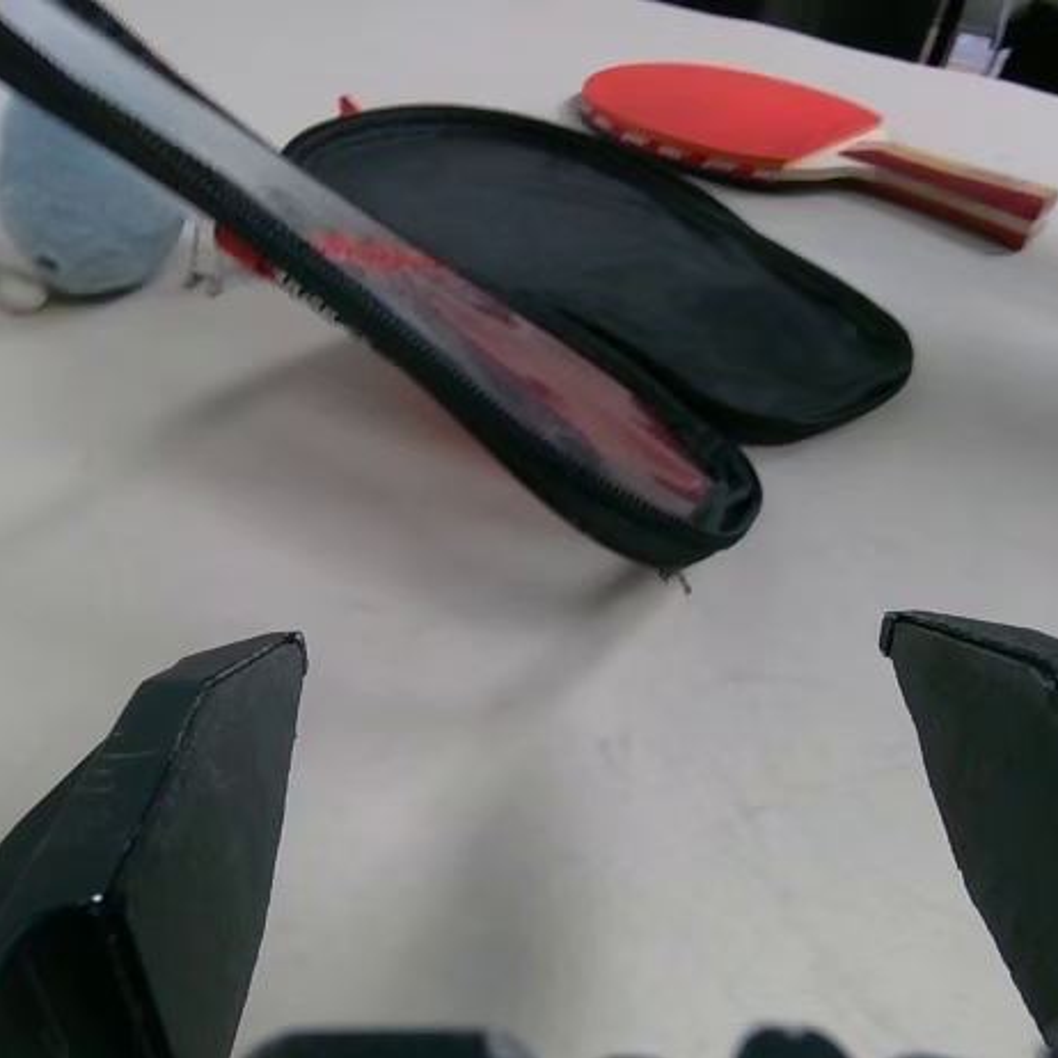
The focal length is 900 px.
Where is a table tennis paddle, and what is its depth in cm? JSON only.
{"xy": [733, 143], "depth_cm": 43.0}
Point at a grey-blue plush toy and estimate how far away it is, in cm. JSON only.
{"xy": [58, 211], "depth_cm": 25.7}
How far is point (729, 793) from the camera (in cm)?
17.7
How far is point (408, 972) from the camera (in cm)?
14.4
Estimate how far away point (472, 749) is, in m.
0.177
